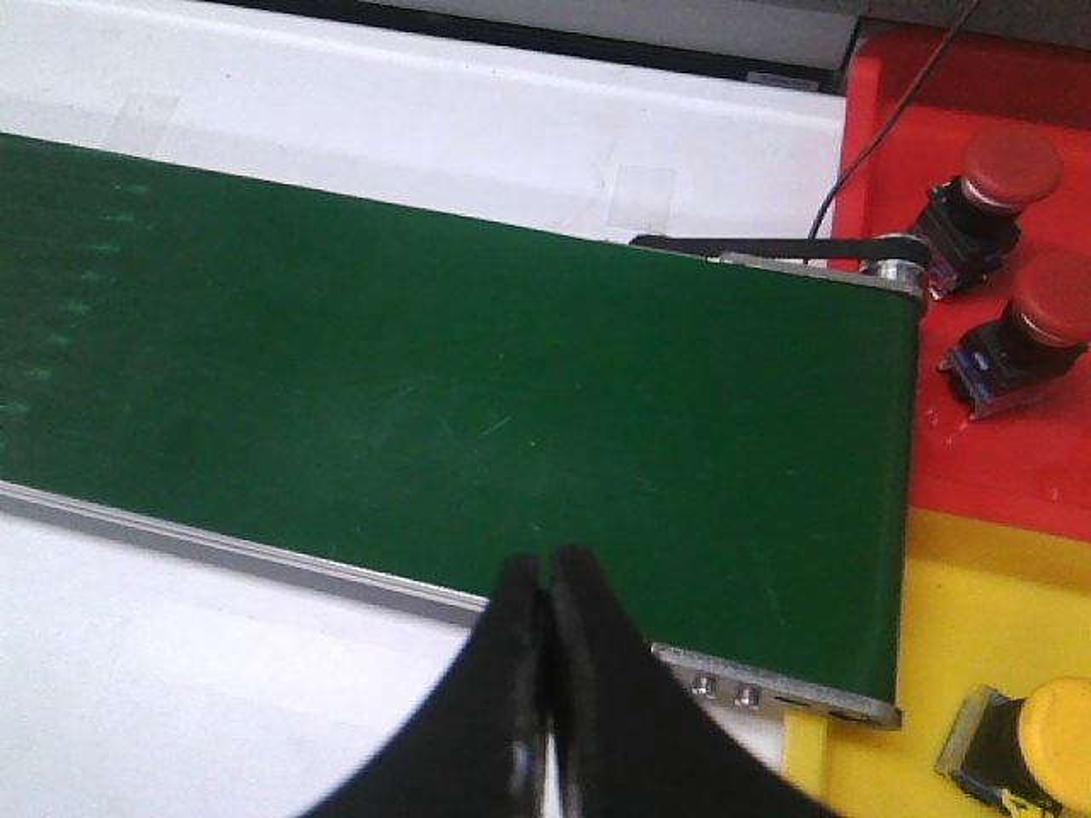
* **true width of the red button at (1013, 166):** 3.6 centimeters.
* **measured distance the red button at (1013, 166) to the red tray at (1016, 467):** 12.4 centimeters.
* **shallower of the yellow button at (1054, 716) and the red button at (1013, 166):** The yellow button.
